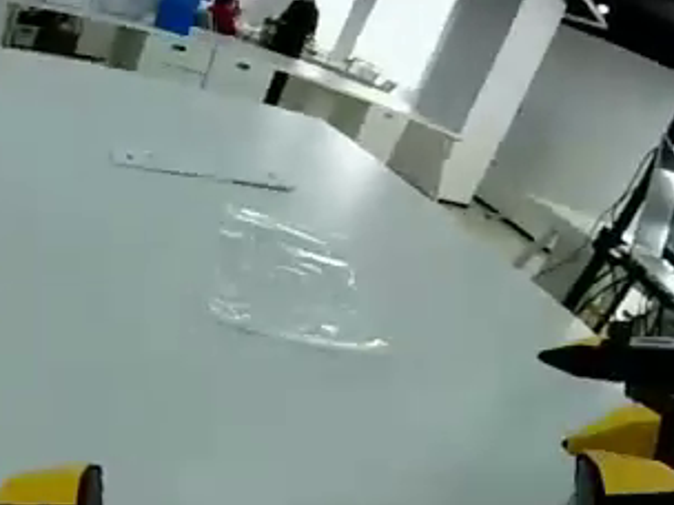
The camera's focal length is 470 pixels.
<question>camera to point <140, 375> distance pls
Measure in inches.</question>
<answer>11.3</answer>
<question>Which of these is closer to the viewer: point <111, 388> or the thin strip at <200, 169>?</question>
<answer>point <111, 388></answer>
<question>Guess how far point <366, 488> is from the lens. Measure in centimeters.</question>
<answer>28.5</answer>
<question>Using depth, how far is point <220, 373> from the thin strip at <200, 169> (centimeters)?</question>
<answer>40.0</answer>
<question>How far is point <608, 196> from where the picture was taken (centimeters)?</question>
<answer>407.5</answer>
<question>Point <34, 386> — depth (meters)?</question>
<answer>0.235</answer>
